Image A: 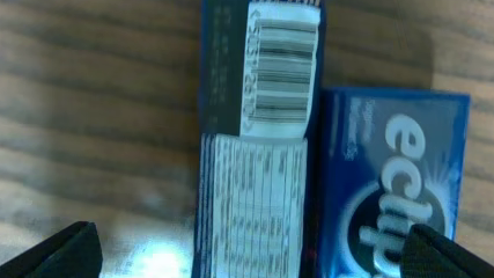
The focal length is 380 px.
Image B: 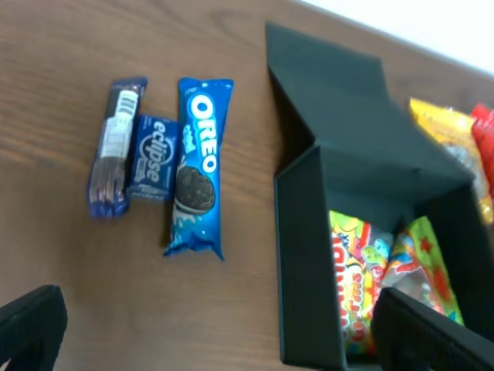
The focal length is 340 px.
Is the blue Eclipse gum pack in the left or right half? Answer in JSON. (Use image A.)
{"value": "right"}
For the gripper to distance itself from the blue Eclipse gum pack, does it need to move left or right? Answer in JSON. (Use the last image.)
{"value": "right"}
